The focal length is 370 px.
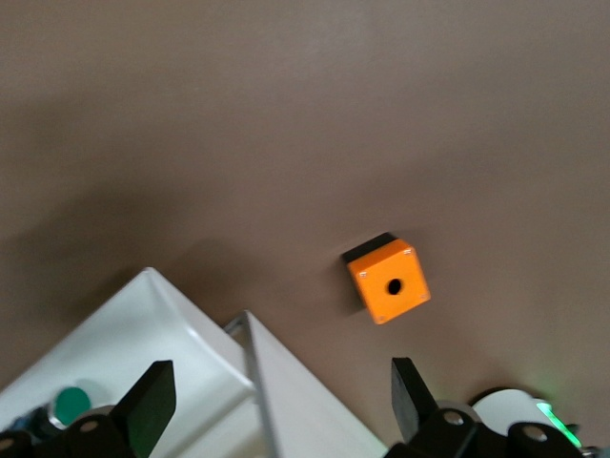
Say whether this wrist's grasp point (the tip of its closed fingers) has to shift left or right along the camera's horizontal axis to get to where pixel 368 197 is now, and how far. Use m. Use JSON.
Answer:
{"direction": "right", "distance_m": 0.087}

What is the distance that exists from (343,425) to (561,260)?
0.412 metres

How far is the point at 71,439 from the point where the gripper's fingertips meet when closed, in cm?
8.4

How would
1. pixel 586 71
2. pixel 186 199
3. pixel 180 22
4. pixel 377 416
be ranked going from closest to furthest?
pixel 180 22
pixel 186 199
pixel 586 71
pixel 377 416

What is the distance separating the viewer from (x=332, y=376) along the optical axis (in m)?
0.528

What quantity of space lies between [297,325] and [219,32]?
1.174 ft

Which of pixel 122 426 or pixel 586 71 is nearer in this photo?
pixel 122 426

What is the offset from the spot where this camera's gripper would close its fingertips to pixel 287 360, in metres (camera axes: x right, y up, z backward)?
(-0.014, -0.101, -0.293)

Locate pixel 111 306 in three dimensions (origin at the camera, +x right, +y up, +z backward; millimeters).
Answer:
(-184, -71, -343)

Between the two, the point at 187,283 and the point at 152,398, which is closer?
the point at 152,398

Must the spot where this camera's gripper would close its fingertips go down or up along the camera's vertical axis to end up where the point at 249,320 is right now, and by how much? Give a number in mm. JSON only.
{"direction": "down", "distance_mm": 48}

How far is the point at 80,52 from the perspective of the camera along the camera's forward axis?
35.3cm

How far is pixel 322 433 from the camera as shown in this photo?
36.2 centimetres

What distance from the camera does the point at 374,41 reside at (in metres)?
0.409

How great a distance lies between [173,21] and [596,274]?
2.280ft

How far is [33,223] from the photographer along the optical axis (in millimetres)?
387

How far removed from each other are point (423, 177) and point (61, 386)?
46.0 centimetres

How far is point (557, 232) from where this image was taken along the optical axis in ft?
1.786

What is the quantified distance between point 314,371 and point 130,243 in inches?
11.70

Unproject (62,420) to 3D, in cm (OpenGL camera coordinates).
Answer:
(-22.2, -17.2, -33.1)

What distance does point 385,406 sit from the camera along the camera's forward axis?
570 mm

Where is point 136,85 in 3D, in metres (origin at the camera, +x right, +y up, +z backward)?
(-0.173, 0.147, -0.372)

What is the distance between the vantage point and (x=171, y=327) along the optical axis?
1.193 ft

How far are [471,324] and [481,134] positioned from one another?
284 mm

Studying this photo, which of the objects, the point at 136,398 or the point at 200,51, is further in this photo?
the point at 200,51

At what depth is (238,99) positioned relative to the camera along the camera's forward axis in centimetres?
39.7

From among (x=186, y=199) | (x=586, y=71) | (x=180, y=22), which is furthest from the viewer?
(x=586, y=71)
